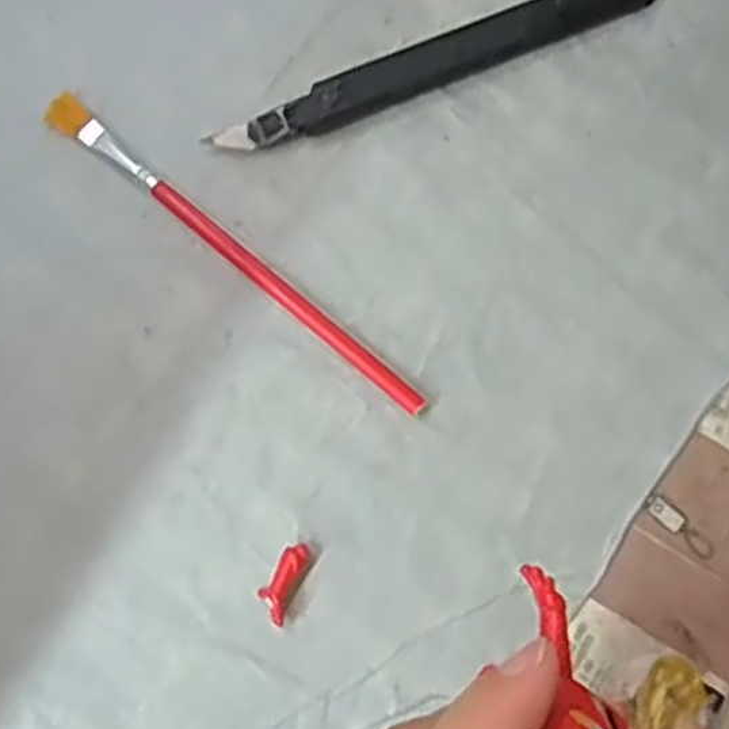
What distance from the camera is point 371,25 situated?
32.0 cm

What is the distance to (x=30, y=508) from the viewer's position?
29.9cm

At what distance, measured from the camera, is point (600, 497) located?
295 millimetres

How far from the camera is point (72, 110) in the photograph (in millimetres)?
312

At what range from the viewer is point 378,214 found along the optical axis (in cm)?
31.0

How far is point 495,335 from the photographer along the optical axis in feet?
0.998

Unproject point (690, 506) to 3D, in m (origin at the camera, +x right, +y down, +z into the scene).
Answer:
(0.096, 0.042, 0.295)

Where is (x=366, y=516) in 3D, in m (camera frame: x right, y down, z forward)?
(0.001, 0.045, 0.296)

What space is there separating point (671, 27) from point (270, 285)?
0.157 metres

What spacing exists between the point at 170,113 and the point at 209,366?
0.274ft

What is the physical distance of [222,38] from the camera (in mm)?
319

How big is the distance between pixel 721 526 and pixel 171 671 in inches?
6.51

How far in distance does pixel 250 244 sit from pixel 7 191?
0.081 m

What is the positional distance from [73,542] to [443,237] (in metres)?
0.145

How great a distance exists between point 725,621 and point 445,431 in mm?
97

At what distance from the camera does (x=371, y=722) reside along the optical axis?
0.288m

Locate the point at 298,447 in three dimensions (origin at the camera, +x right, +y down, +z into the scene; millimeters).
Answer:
(-20, 25, 300)

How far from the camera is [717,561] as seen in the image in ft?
0.962
